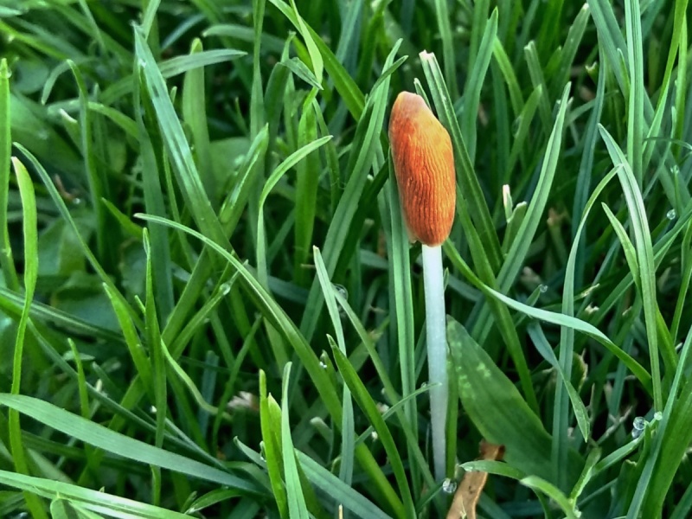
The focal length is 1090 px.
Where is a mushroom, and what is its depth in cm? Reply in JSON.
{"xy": [431, 230], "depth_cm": 19.1}
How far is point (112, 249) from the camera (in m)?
0.249
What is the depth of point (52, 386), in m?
0.231
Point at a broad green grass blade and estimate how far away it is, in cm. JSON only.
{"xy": [570, 344], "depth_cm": 20.7}
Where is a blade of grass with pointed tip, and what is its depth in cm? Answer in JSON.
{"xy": [401, 299], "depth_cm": 20.8}
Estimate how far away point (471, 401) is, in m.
0.209
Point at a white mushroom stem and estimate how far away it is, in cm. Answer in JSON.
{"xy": [437, 355], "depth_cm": 20.3}
